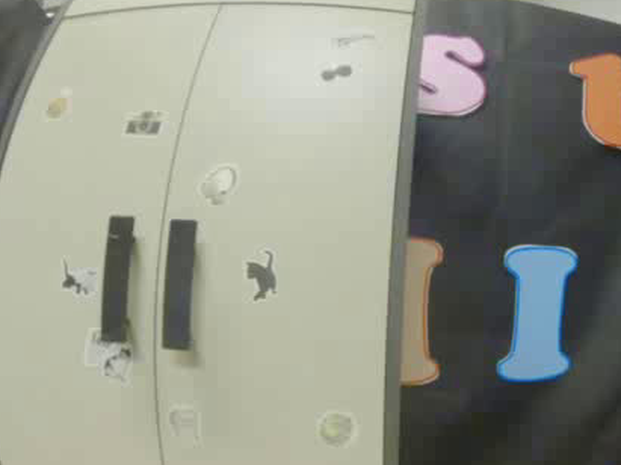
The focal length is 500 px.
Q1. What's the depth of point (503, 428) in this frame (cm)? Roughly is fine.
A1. 89 centimetres.

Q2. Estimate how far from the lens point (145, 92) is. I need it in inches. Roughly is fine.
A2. 24 inches.

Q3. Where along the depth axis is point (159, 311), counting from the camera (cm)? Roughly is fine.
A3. 57 centimetres.

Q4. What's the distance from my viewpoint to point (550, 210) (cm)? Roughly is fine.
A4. 91 centimetres.

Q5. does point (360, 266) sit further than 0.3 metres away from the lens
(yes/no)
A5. Yes.

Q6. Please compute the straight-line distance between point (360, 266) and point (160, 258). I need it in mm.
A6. 244 millimetres.

